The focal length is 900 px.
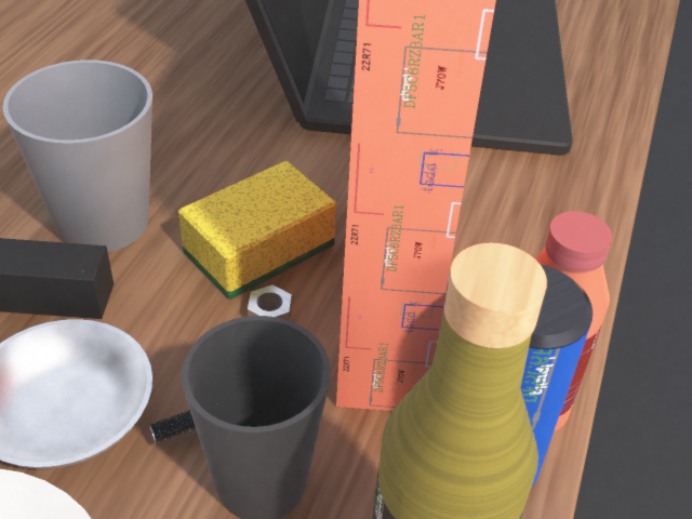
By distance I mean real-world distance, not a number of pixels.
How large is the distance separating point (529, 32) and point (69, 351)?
50.6cm

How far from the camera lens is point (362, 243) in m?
0.434

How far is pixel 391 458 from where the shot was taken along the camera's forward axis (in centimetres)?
33.6

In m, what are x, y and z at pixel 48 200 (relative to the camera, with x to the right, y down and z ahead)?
(-0.190, -0.038, 0.580)

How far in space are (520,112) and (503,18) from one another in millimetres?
149

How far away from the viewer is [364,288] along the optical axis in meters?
0.455

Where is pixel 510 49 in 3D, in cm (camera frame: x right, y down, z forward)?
(14.6, -18.6, 79.6)

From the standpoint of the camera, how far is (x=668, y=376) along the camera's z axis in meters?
1.358

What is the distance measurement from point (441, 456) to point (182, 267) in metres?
0.326

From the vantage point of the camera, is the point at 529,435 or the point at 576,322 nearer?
the point at 529,435

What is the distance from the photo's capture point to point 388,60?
0.363 metres

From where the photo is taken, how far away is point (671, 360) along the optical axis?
54.39 inches

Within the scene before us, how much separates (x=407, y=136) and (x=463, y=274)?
0.400 feet

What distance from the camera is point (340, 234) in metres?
0.633

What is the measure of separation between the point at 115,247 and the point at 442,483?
35.6cm

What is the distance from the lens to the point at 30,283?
548 mm

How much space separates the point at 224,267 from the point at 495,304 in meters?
0.316

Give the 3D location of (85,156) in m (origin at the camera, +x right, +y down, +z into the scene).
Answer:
(-0.155, -0.061, 0.539)

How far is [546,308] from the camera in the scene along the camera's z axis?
0.406 metres
